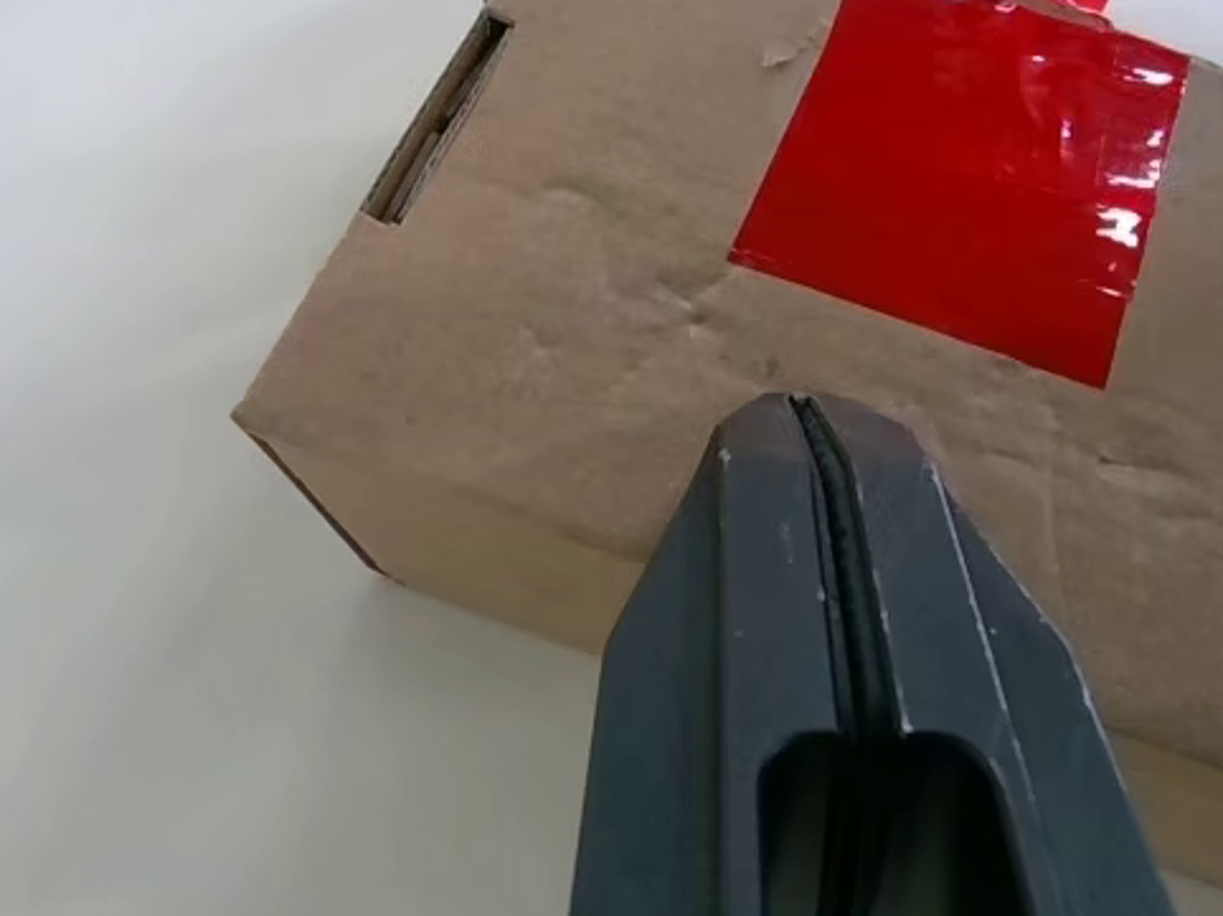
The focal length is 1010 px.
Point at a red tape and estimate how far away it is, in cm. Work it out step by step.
Location: (960, 183)
Edge pixels: (798, 106), (1147, 223)
Size in the image = √((1147 - 798)² + (223 - 106)²) = 368 px
Actual size ≈ 4.2 cm
Distance from the camera = focal length × actual size / size in the image = 1010 × 4.2 / 368 = 11.5 cm
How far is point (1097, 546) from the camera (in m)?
0.098
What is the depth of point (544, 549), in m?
0.102
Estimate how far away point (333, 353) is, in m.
0.102
